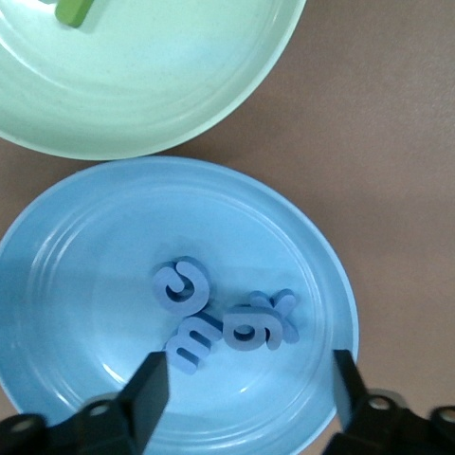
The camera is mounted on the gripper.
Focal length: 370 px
how much left or right till im lined up with the blue plate at (76,318)
Use inches. Tell me briefly.
4.1 inches to the left or so.

Measured only along the gripper's pointing direction, how far away from the fingertips is the blue plate at (76,318), in inches? Tell me briefly.
Roughly 2.0 inches.

